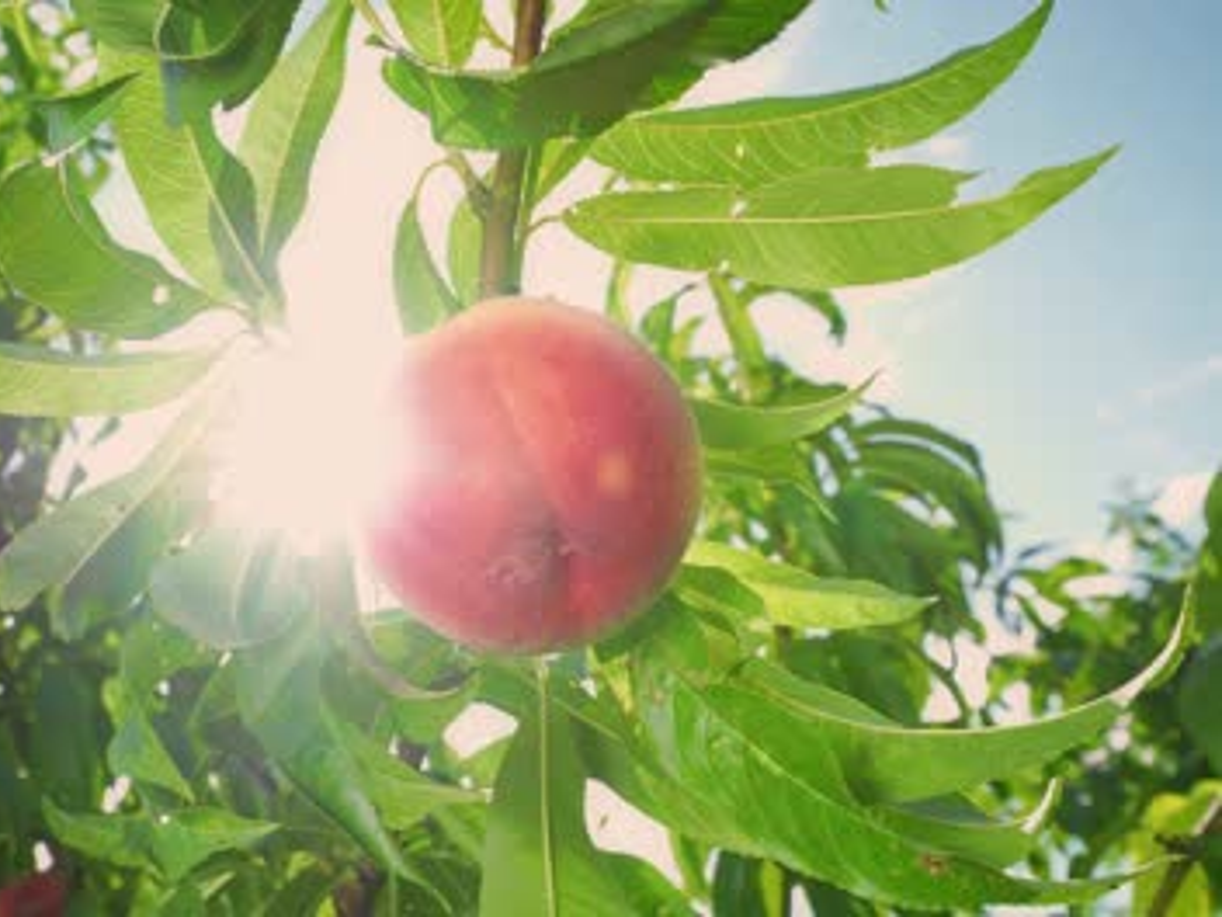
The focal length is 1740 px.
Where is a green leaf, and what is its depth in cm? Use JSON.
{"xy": [817, 227], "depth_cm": 38.0}
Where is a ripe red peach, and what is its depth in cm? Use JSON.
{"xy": [532, 477], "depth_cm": 35.6}
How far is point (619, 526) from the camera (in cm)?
35.5
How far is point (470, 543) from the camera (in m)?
0.36
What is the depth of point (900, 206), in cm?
37.0
